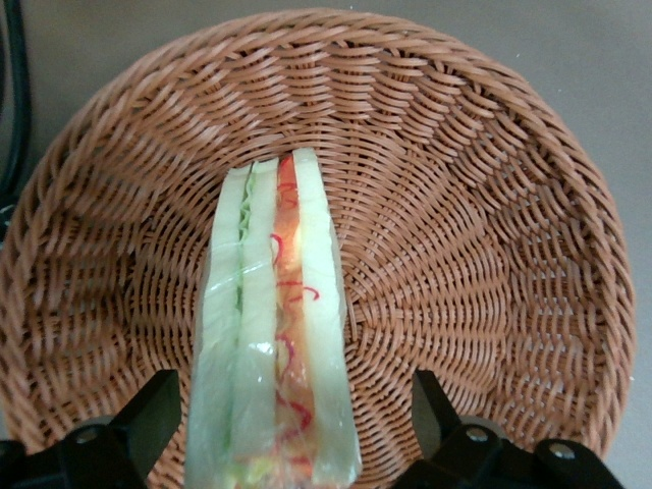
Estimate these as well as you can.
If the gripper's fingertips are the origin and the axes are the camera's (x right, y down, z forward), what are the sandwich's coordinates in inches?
(-0.2, -0.8, -1.4)

